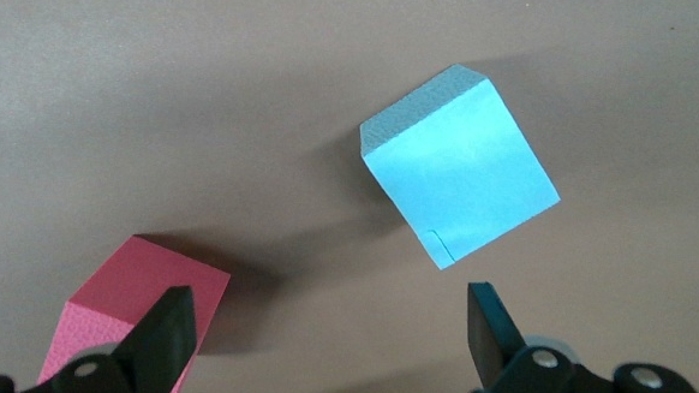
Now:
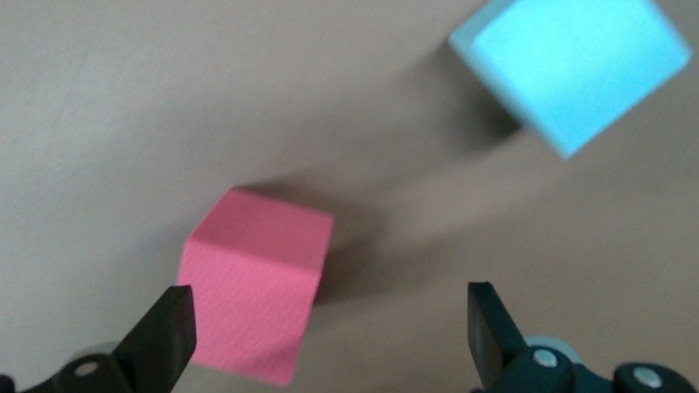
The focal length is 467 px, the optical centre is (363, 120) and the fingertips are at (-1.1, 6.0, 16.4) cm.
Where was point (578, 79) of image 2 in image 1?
[457, 207]
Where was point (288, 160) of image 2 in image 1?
[192, 215]
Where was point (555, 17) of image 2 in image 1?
[443, 148]
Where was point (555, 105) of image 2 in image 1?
[433, 227]
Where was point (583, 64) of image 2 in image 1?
[463, 194]
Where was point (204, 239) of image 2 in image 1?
[87, 300]
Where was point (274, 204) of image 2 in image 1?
[172, 258]
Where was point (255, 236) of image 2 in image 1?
[144, 296]
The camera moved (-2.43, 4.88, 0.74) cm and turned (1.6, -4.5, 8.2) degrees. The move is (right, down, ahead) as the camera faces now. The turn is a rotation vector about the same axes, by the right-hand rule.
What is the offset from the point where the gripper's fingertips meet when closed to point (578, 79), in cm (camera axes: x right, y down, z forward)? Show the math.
In image 1: (457, 207)
Lens distortion: small
Without the rotation = (457, 207) rotated by (-1.6, 4.5, -8.2) degrees = (509, 205)
Parallax in y = 205 − 79 = 126 px
Pixels from centre = 205 − 120 = 85 px
Depth = (focal length × move down − pixels from centre × move ahead) ÷ parallax = (467 × 4.88 − 85 × 0.74) ÷ 126 = (2278.96 − 62.9) ÷ 126 = 2216.06 ÷ 126 = 17.6 cm
Right of the camera = (x − centre x) × depth ÷ focal length = (578 − 363) × 17.6 ÷ 467 = 8.1 cm
Down from the camera = (y − centre y) × depth ÷ focal length = (79 − 120) × 17.6 ÷ 467 = -1.5 cm
From the fingertips = (right, down, depth) − fingertips = (8.1, -1.5, 17.6) − (-1.1, 6.0, 16.4) = (9.2, -7.5, 1.2) cm
Between the fingers? no
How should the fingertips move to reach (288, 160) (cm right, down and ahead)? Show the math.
In image 1: (192, 215)
Lens distortion: small
Without the rotation = (192, 215) rotated by (-1.6, 4.5, -8.2) degrees = (247, 247)
Parallax in y = 247 − 160 = 87 px
Pixels from centre = 247 − 120 = 127 px
Depth = (focal length × move down − pixels from centre × move ahead) ÷ parallax = (467 × 4.88 − 127 × 0.74) ÷ 87 = (2278.96 − 93.98) ÷ 87 = 2184.98 ÷ 87 = 25.1 cm
Right of the camera = (x − centre x) × depth ÷ focal length = (288 − 363) × 25.1 ÷ 467 = -4.0 cm
Down from the camera = (y − centre y) × depth ÷ focal length = (160 − 120) × 25.1 ÷ 467 = 2.1 cm
From the fingertips = (right, down, depth) − fingertips = (-4.0, 2.1, 25.1) − (-1.1, 6.0, 16.4) = (-2.9, -3.9, 8.7) cm
Between the fingers? no
